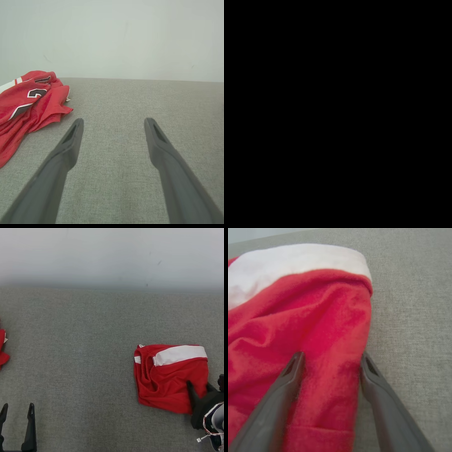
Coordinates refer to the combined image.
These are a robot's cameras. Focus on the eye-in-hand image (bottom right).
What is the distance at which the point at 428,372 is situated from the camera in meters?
0.099

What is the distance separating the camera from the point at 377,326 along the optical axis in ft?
0.408

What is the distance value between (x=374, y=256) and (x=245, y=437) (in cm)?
20.0

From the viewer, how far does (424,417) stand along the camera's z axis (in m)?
0.086

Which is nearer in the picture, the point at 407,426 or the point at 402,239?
the point at 407,426

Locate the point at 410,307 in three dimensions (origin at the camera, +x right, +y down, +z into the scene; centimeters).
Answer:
(5.9, -2.7, 12.9)

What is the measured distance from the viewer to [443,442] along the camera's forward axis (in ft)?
0.258

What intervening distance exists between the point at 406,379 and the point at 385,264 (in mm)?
127

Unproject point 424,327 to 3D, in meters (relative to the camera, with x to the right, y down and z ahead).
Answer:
(0.063, -0.009, 0.116)

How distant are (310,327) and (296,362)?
1.13 inches

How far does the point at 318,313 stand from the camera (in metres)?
0.111

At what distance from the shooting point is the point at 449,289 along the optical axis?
133 millimetres

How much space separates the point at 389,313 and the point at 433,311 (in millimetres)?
34

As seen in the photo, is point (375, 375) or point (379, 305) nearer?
point (375, 375)

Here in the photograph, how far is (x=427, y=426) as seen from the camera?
0.084 m

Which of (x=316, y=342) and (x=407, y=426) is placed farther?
(x=316, y=342)

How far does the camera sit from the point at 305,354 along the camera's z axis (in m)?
0.110
